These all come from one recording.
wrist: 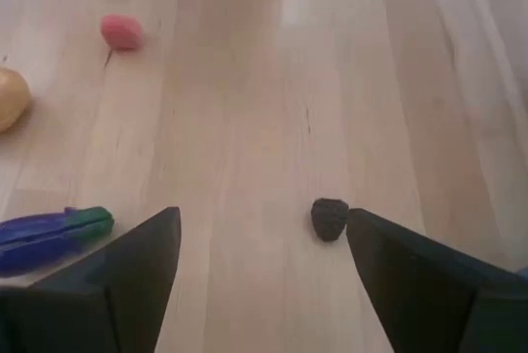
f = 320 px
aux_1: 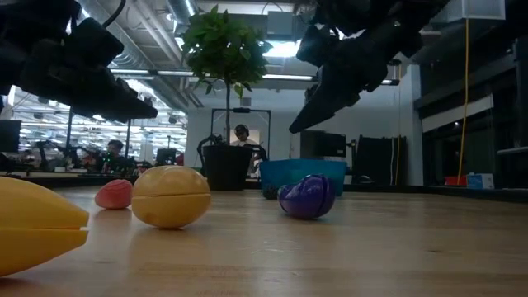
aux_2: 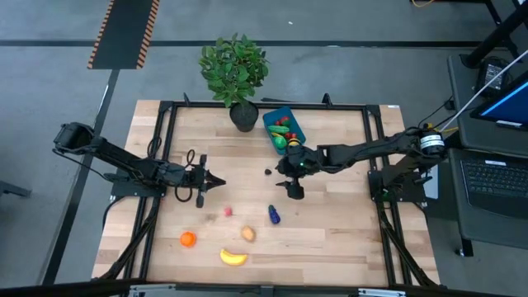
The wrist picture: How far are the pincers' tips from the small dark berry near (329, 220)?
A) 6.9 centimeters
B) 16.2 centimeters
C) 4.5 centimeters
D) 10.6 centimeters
D) 10.6 centimeters
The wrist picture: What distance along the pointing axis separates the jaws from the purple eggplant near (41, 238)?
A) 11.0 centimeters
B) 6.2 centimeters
B) 6.2 centimeters
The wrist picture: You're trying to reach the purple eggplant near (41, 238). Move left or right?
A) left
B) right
A) left
